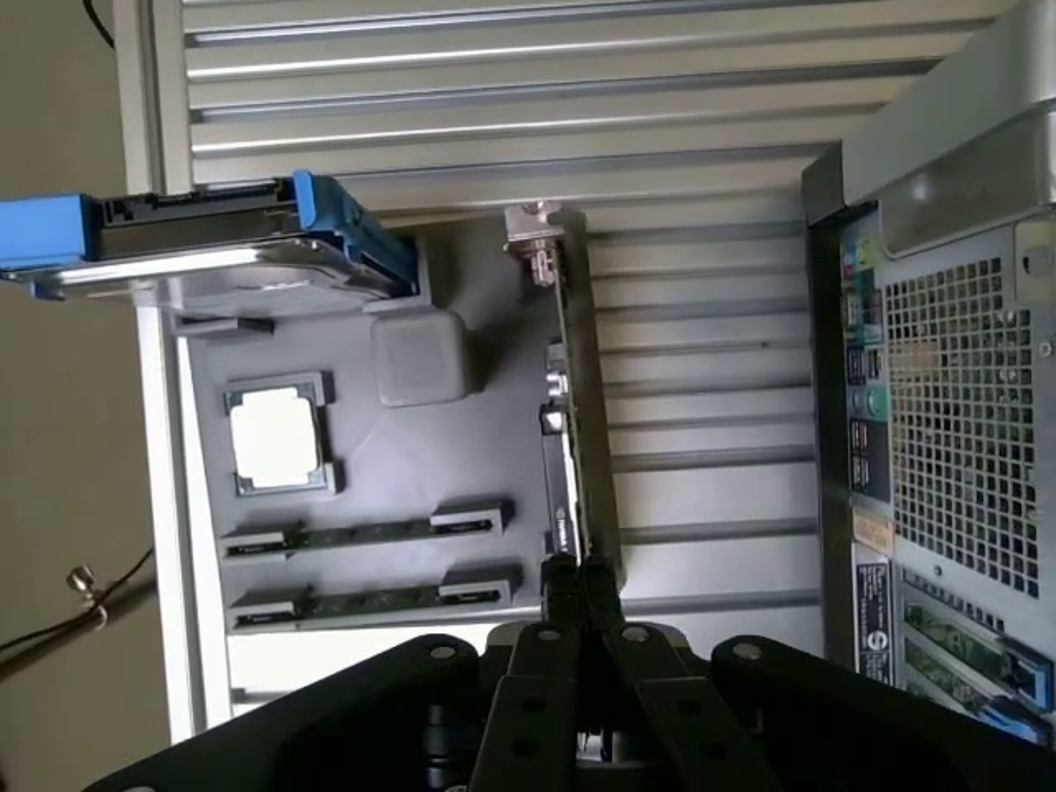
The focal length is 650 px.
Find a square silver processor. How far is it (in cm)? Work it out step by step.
Position in the image: (273, 413)
Opposite edges: (274, 378), (285, 490)
Span in the image = √((285 - 274)² + (490 - 378)²) = 113 px
Real span ≈ 5.8 cm
Depth = focal length · real span / span in the image = 650 · 5.8 / 113 = 33.4 cm
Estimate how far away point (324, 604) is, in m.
0.339
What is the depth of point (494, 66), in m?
0.342
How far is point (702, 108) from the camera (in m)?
0.337
